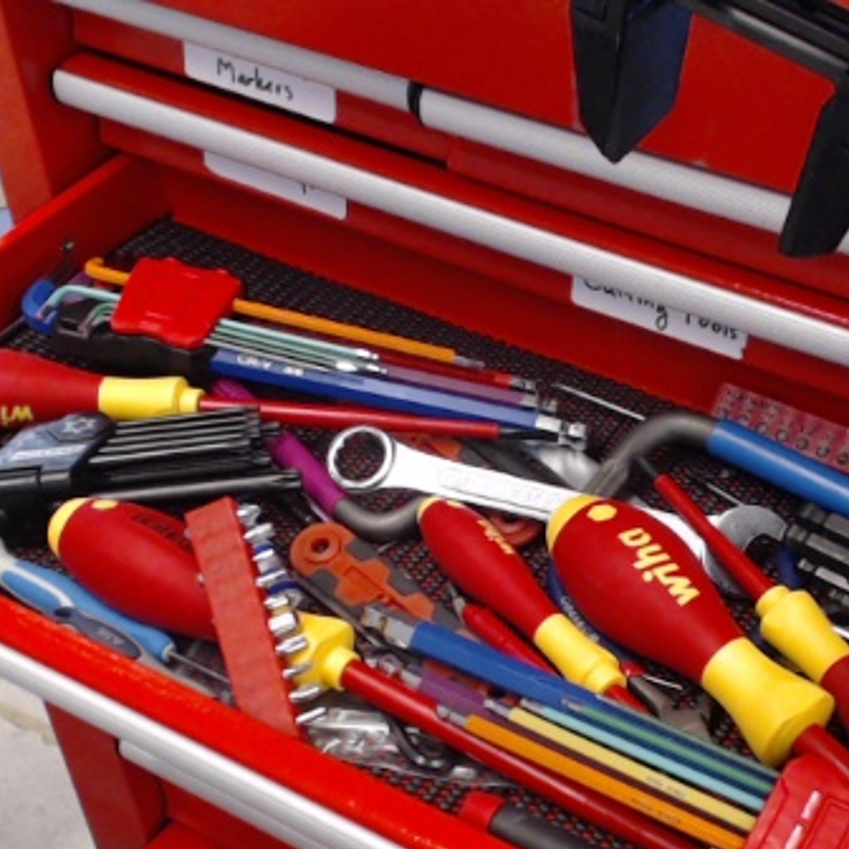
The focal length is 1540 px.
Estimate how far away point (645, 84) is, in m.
0.344
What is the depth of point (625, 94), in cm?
33.8
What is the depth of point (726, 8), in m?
0.306
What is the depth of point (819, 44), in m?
0.299
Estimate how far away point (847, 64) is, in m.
0.298
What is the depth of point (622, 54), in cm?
32.6
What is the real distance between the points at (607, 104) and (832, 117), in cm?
5.8
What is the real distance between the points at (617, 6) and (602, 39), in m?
0.008
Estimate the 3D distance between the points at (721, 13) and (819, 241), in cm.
4.9
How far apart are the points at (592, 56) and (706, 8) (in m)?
0.027
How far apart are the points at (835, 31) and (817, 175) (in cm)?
2.7
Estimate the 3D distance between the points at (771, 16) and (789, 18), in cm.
0.4
